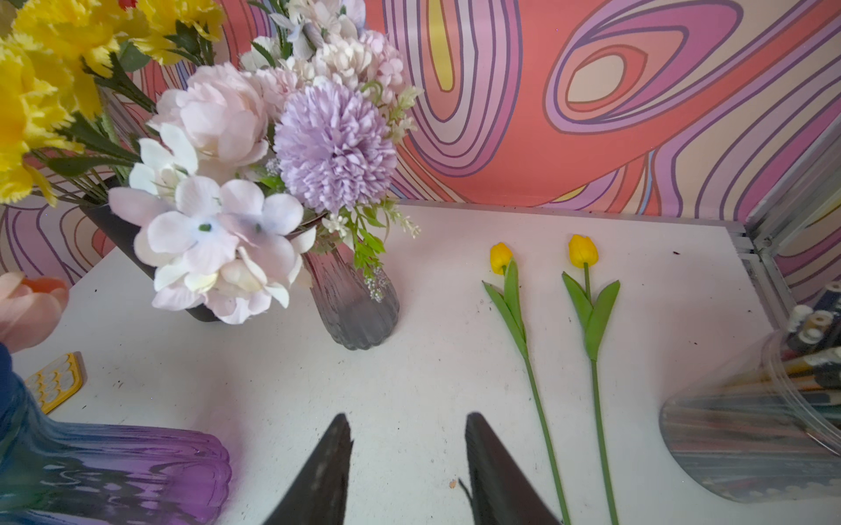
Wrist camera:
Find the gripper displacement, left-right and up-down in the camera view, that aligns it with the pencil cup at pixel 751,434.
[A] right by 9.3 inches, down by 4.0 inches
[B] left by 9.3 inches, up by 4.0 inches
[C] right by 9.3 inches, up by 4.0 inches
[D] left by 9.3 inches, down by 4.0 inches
A
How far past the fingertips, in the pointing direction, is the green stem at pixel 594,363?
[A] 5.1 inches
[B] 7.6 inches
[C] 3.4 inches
B
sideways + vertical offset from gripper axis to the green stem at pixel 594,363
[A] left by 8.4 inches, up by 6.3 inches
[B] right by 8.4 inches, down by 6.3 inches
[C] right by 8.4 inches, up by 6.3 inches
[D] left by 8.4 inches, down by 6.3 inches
B
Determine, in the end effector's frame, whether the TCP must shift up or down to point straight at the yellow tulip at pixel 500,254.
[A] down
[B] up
A
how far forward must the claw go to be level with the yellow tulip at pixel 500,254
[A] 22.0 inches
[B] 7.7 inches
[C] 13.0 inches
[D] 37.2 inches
C
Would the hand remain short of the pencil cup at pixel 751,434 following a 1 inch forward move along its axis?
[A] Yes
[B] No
A
